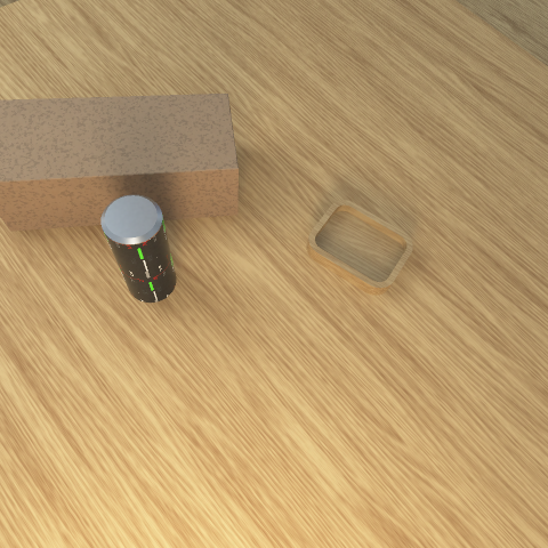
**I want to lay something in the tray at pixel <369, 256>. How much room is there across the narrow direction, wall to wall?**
0.07 meters

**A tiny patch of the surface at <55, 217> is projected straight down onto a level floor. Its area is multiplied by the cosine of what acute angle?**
90 degrees

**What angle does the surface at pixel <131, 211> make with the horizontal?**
0 degrees

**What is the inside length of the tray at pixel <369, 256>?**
0.10 meters

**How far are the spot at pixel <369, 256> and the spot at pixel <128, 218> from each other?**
0.29 meters

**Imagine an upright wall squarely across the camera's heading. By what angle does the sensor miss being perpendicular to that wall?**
27 degrees

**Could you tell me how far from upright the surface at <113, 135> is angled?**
90 degrees

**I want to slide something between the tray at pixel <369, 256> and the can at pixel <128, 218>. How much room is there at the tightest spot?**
0.16 meters

